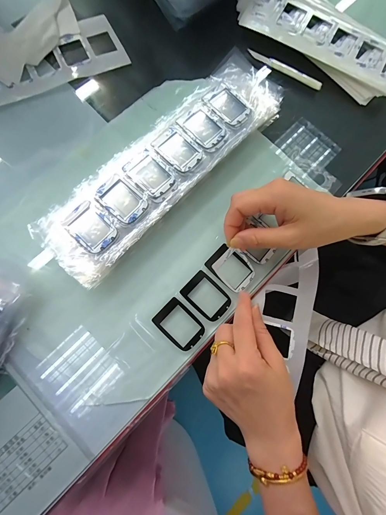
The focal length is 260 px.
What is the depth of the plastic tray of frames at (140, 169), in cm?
29.4
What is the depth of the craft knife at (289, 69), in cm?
35.6
